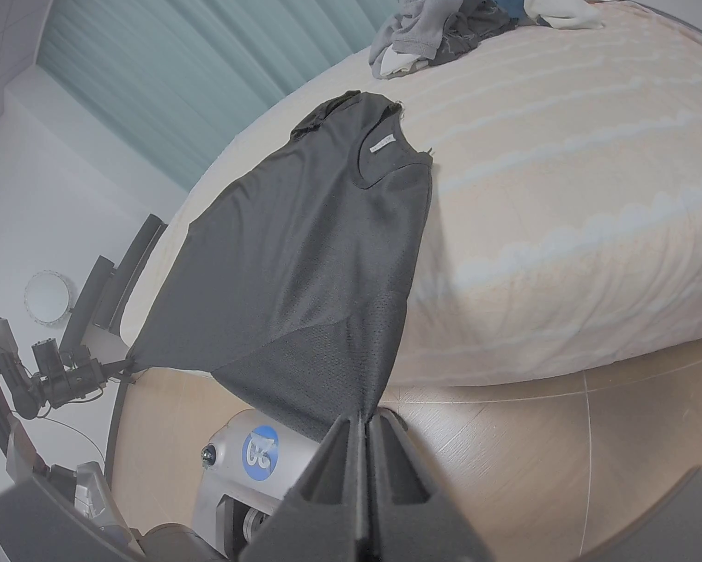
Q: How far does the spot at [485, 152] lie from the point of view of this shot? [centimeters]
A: 16.9
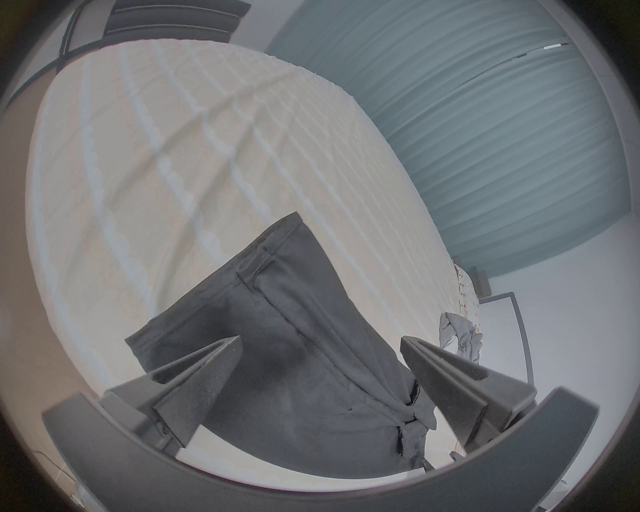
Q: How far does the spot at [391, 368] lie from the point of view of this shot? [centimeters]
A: 26.4
